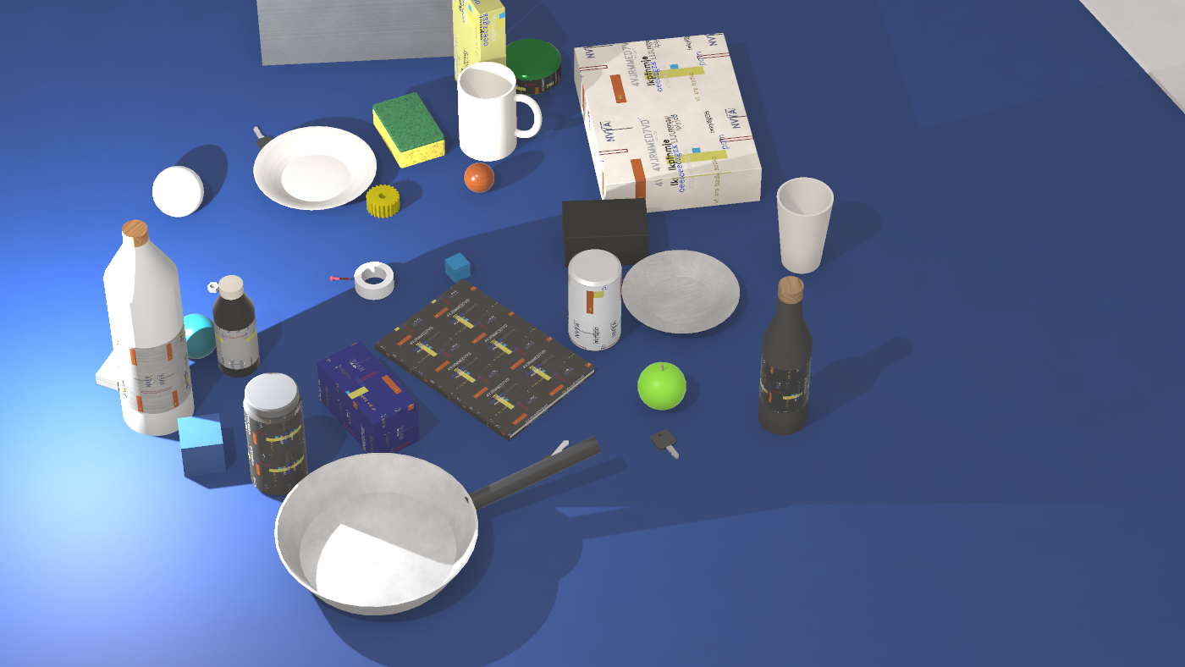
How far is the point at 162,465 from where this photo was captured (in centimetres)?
404.5

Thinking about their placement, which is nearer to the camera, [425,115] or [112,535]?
[112,535]

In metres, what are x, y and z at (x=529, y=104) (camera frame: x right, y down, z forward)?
(-0.083, -0.301, 4.378)

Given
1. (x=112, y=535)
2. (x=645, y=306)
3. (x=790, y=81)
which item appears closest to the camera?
(x=112, y=535)

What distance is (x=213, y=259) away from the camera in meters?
4.294

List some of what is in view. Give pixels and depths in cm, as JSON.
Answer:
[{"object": "cup", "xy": [803, 223], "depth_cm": 420.2}, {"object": "can", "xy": [534, 65], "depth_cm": 450.8}]

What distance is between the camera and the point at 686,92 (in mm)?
4434

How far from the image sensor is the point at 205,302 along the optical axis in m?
4.240

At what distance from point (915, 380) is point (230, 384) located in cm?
85.4

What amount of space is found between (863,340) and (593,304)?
1.158ft

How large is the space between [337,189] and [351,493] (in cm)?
53.9

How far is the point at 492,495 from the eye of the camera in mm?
3953

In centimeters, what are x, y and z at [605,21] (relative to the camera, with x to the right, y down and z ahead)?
(1.8, -43.4, 462.6)

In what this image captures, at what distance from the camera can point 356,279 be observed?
4.242 m

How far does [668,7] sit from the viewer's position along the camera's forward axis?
464.8 centimetres

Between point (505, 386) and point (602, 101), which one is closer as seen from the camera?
point (505, 386)

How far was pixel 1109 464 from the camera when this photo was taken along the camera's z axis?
4.052 meters

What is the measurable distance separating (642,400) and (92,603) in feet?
2.355
